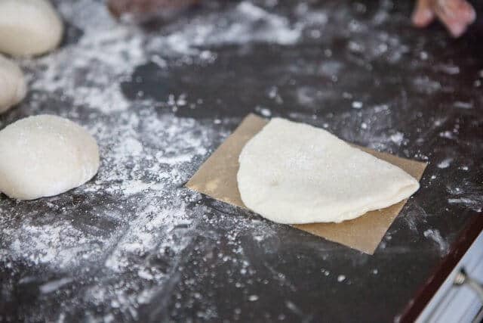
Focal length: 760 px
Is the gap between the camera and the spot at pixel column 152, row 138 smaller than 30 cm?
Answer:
no
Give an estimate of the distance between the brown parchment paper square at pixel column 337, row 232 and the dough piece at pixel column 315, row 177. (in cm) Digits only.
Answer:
4
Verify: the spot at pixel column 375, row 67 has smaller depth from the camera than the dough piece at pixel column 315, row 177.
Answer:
no
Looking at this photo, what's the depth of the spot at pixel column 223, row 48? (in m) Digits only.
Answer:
0.61
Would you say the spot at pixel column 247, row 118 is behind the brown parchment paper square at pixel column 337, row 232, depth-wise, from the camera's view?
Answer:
yes
